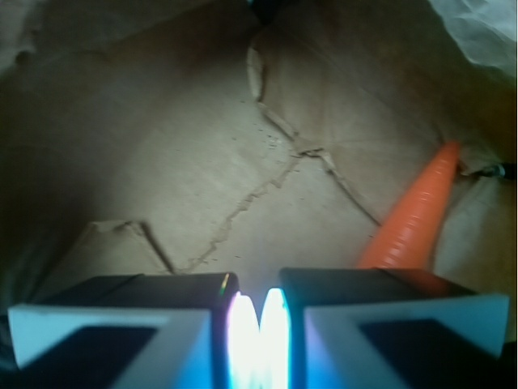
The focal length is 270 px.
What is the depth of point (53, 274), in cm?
15.2
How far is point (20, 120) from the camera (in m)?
0.111
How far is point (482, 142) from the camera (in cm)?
12.3
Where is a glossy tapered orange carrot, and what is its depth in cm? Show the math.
Pixel: (416, 212)
Opposite edges: (399, 199), (440, 227)
Apparent size = √((440 − 399)² + (227 − 199)²) = 50 px
Real size ≈ 2.5 cm
Depth = focal length × real size / apparent size = 270 × 2.5 / 50 = 13.5 cm
